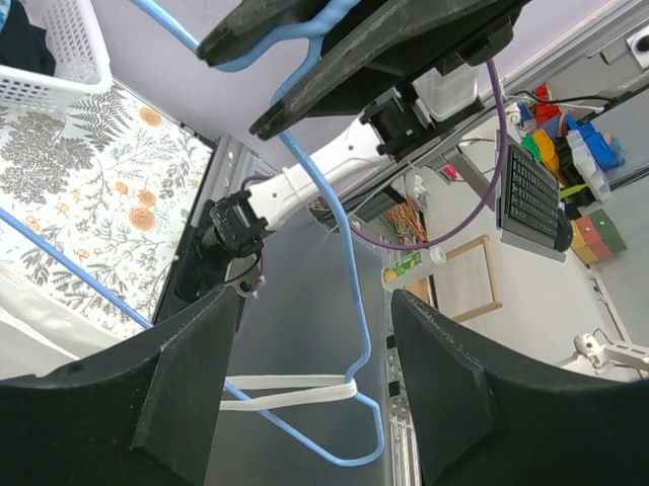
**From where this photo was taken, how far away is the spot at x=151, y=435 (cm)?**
7.3 cm

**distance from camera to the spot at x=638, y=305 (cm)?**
218.3 cm

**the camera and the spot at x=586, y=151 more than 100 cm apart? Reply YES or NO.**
YES

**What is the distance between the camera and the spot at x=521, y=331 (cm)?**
227.8 cm

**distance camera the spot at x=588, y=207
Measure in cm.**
258.9 cm

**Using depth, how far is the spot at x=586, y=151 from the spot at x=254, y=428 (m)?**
2.755 m

